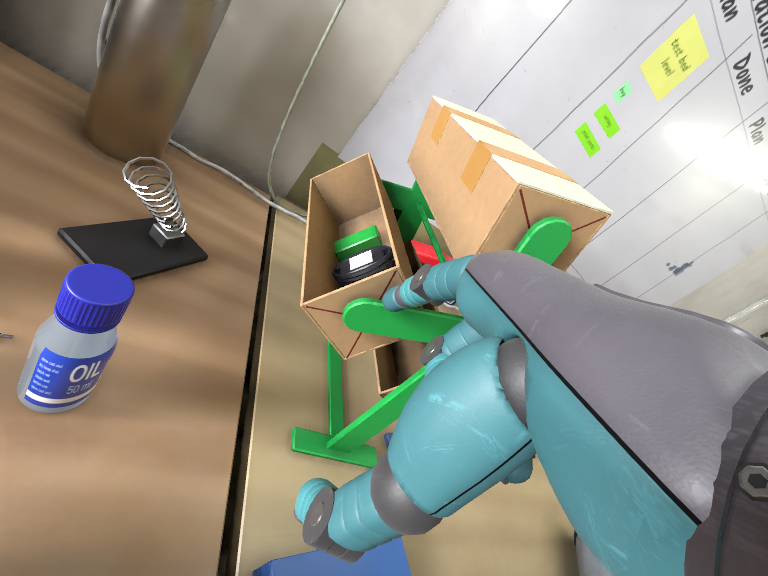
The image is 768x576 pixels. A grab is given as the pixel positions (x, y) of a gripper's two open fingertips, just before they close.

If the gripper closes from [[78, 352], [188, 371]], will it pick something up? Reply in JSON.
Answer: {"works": false, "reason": "finger_hits_object"}

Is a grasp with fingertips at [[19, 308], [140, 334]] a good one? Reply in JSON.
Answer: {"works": true}

